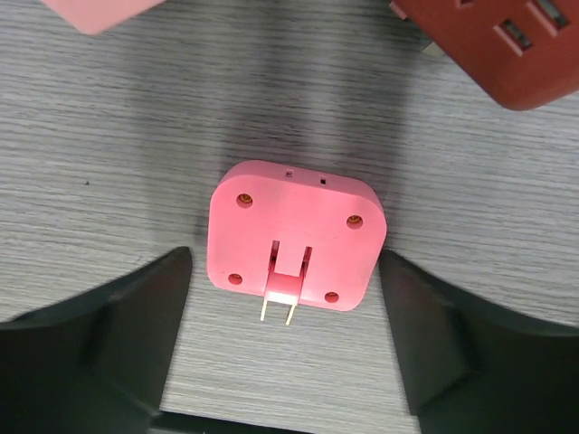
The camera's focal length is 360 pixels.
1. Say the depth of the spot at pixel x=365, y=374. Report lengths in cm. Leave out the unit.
18.7
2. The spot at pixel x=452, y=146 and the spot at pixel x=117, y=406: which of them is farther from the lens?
spot at pixel x=452, y=146
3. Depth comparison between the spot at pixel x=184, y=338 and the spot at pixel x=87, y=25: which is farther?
spot at pixel x=184, y=338
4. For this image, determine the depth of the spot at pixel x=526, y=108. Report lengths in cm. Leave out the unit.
8.1
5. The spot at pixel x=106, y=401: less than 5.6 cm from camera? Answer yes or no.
No.
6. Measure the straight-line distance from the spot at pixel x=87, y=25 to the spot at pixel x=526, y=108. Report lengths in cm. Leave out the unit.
10.3
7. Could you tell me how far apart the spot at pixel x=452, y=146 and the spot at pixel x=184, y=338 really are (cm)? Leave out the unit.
15.7
